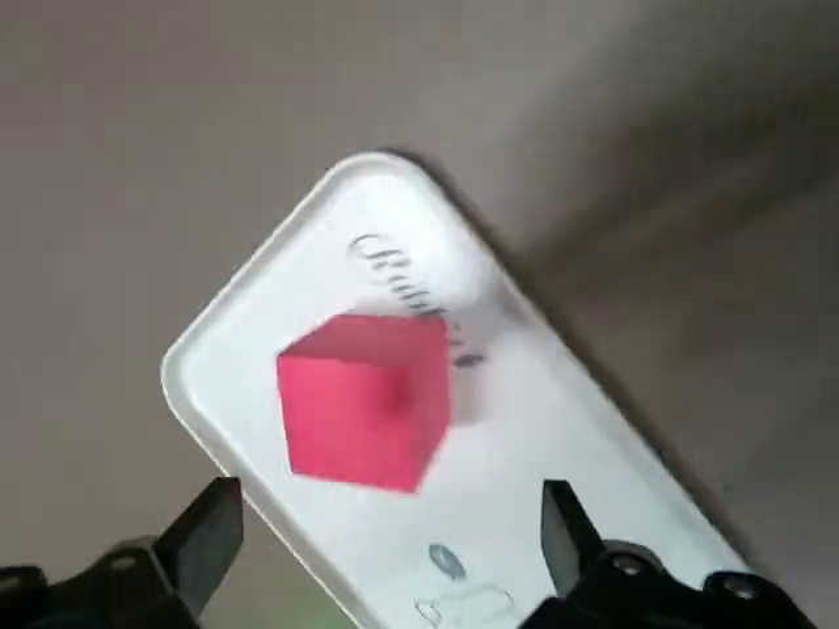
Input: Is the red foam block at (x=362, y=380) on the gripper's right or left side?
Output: left
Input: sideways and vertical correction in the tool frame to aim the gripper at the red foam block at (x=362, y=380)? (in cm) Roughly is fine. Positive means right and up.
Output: (-2, 2)
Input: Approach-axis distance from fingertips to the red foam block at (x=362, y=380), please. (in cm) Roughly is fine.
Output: 5
